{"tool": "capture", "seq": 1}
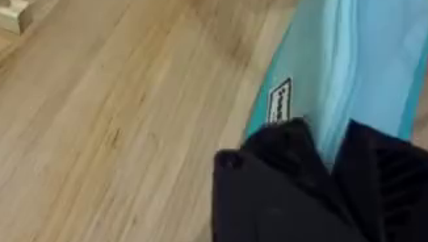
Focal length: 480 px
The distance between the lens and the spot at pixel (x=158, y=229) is 23.7 cm.
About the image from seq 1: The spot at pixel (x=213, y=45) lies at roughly 31.2 cm from the camera.
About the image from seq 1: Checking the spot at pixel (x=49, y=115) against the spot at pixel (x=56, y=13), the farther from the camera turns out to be the spot at pixel (x=56, y=13).
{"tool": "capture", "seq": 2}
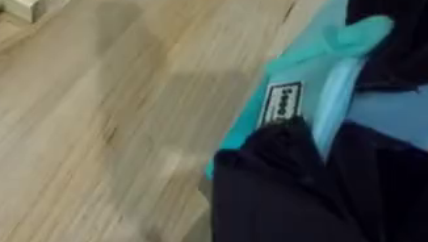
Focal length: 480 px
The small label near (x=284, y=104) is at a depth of 20.9 cm.
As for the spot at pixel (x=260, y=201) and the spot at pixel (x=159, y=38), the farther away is the spot at pixel (x=159, y=38).
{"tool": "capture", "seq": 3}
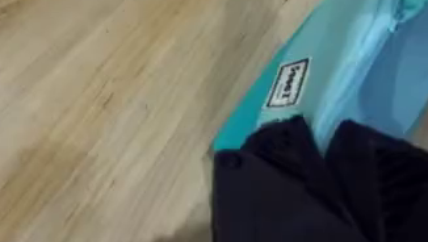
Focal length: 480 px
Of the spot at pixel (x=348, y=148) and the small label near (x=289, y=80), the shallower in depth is the spot at pixel (x=348, y=148).
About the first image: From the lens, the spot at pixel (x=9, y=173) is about 24.5 cm away.
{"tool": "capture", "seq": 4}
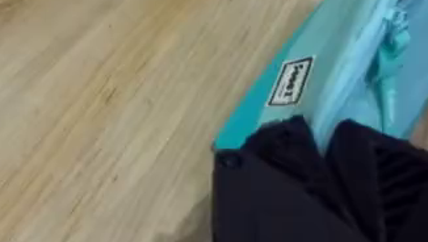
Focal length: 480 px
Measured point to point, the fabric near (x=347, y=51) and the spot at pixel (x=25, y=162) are 15.5 cm apart.
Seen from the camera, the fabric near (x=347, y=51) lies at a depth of 20.2 cm.
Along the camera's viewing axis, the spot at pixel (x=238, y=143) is 23.8 cm out.
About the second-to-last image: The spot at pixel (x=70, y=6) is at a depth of 29.3 cm.
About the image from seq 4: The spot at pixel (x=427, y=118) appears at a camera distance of 31.3 cm.
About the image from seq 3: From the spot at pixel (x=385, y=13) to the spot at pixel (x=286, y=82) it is 5.5 cm.
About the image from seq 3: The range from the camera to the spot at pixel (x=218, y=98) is 28.0 cm.
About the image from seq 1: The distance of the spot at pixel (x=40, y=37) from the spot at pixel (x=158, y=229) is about 14.9 cm.
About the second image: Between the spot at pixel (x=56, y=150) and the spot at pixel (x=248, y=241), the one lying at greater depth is the spot at pixel (x=56, y=150).
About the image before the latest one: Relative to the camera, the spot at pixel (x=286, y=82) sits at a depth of 23.5 cm.
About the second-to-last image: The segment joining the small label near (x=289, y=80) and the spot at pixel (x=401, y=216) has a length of 12.3 cm.
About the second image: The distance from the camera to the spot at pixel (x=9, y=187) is 23.5 cm.
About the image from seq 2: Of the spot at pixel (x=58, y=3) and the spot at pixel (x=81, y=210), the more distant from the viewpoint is the spot at pixel (x=58, y=3).
